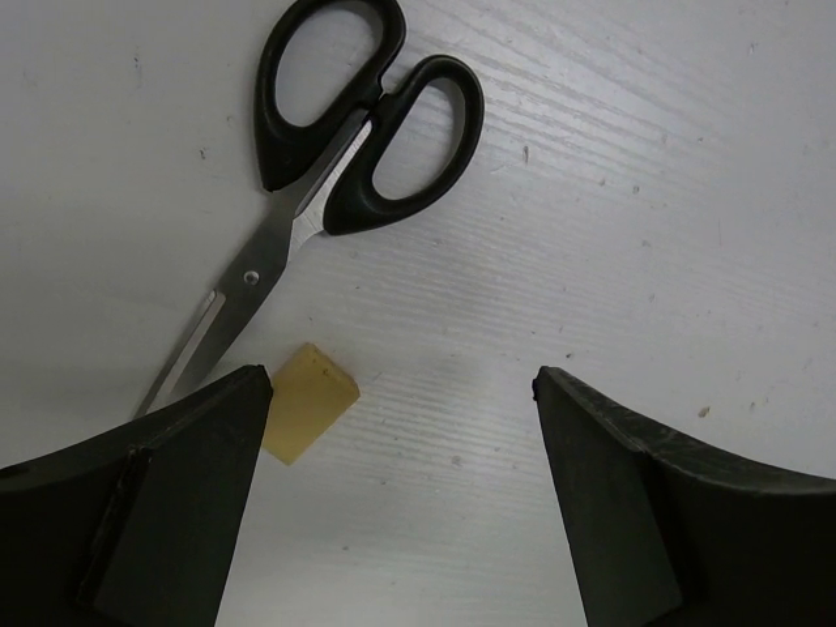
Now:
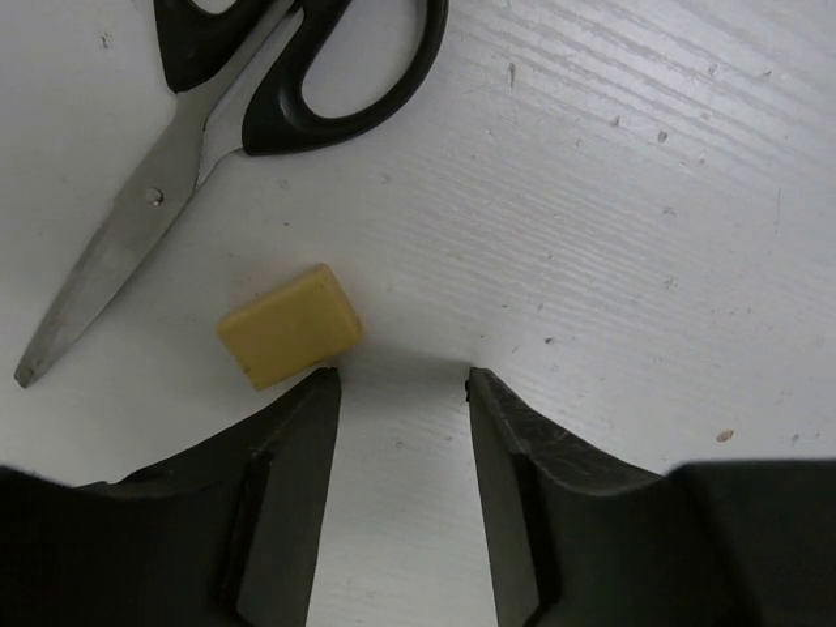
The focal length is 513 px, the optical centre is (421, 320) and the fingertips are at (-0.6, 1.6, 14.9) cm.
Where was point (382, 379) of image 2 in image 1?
[441, 405]
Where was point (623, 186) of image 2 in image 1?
[612, 229]
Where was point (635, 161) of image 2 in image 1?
[619, 209]
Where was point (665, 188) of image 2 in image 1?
[641, 227]
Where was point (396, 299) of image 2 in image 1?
[449, 338]
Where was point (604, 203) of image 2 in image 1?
[600, 243]
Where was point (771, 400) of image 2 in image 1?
[732, 378]
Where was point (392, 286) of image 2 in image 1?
[445, 328]
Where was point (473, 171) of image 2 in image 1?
[502, 229]
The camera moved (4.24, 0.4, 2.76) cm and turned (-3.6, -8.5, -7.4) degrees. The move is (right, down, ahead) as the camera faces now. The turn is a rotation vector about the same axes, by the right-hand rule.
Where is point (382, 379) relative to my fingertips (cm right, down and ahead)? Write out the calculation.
Match in image 1: (441, 405)
Lens distortion: small
With the camera's turn undone = (441, 405) rotated by (3.6, 8.5, 7.4) degrees = (508, 380)
Parallax in x = 508 - 382 = 126 px
Pixels from centre = 508 - 421 = 87 px
Depth = (focal length * move right - pixels from centre * move ahead) / parallax = (513 * 4.24 - 87 * 2.76) / 126 = (2175.12 - 240.12) / 126 = 1935 / 126 = 15.4 cm
Right of the camera = (x - centre x) * depth / focal length = (382 - 421) * 15.4 / 513 = -1.2 cm
Down from the camera = (y - centre y) * depth / focal length = (379 - 320) * 15.4 / 513 = 1.8 cm
From the fingertips = (right, down, depth) - fingertips = (-1.2, 1.8, 15.4) - (-0.6, 1.6, 14.9) = (-0.6, 0.2, 0.5) cm
If I closed now, would that point be between the fingertips? yes
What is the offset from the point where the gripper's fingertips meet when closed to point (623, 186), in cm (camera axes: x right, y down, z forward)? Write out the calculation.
Match in image 1: (612, 229)
Lens distortion: small
With the camera's turn undone = (612, 229) rotated by (3.6, 8.5, 7.4) degrees = (721, 220)
Parallax in x = 721 - 623 = 98 px
Pixels from centre = 721 - 421 = 300 px
Depth = (focal length * move right - pixels from centre * move ahead) / parallax = (513 * 4.24 - 300 * 2.76) / 98 = (2175.12 - 828) / 98 = 1347.12 / 98 = 13.7 cm
Right of the camera = (x - centre x) * depth / focal length = (623 - 421) * 13.7 / 513 = 5.4 cm
Down from the camera = (y - centre y) * depth / focal length = (186 - 320) * 13.7 / 513 = -3.6 cm
From the fingertips = (right, down, depth) - fingertips = (5.4, -3.6, 13.7) - (-0.6, 1.6, 14.9) = (6.0, -5.2, -1.2) cm
If I closed now, would that point be between the fingertips? no
